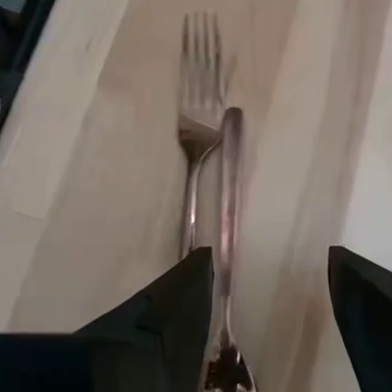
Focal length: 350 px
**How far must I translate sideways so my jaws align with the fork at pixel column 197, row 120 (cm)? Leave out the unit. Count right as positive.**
-3.1

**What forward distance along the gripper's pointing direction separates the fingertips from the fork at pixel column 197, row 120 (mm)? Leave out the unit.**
83

